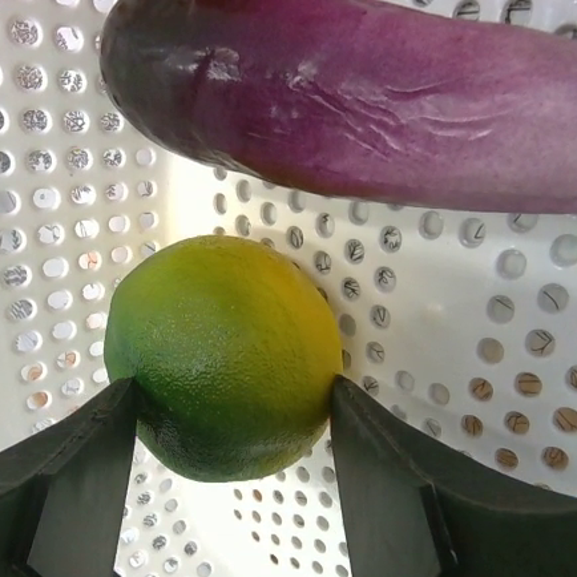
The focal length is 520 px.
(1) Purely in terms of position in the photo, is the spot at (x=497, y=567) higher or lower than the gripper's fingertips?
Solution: In the photo, the spot at (x=497, y=567) appears lower than the gripper's fingertips.
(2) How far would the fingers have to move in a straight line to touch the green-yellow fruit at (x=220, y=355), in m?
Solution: 0.026 metres away.
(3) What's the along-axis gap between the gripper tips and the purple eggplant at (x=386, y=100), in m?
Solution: Something like 0.013 metres.
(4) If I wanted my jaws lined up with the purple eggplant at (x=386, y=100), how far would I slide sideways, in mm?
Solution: Roughly 29 millimetres right.
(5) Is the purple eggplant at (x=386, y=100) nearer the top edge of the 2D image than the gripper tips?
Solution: Yes.
